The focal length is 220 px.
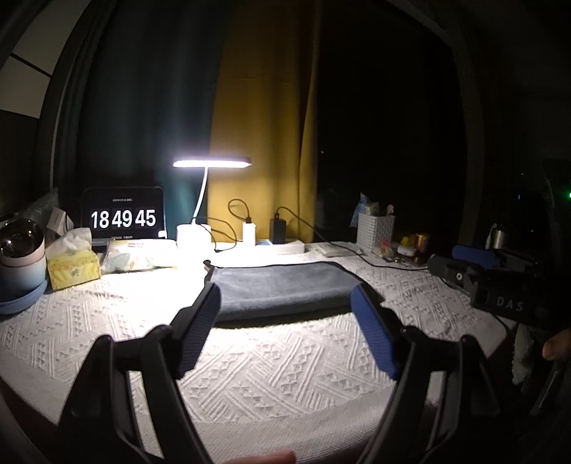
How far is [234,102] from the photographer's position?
0.512 meters

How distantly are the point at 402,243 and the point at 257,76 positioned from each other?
69.3cm

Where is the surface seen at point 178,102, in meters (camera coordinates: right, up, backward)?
(-0.285, 0.345, -0.469)

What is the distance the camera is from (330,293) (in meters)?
0.341

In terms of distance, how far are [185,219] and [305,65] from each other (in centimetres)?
56.7

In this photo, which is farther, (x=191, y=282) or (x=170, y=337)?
(x=191, y=282)

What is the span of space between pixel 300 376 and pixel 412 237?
644 mm

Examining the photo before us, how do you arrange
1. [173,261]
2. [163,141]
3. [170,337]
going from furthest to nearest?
1. [163,141]
2. [173,261]
3. [170,337]

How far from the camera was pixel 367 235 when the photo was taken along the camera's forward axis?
2.173 feet

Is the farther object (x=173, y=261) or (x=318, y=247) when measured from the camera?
(x=318, y=247)

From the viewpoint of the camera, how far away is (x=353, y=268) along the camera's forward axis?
515mm

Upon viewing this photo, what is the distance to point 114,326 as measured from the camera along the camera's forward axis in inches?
8.45

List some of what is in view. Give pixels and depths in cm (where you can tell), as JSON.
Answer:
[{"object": "white basket", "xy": [375, 228], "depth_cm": 62.9}, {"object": "lit desk lamp", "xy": [211, 164], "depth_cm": 40.2}, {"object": "tissue box", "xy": [73, 264]}, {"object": "white textured tablecloth", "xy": [271, 361], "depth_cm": 22.2}, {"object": "clock screen", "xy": [123, 218], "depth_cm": 45.5}, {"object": "grey towel", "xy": [282, 287], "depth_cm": 39.0}]

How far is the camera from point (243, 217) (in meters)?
0.623

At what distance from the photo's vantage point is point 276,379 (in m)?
0.193

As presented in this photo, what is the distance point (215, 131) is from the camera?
53.3cm

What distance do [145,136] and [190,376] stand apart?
0.584 meters

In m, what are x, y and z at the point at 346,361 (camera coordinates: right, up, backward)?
(0.076, -0.157, -0.223)
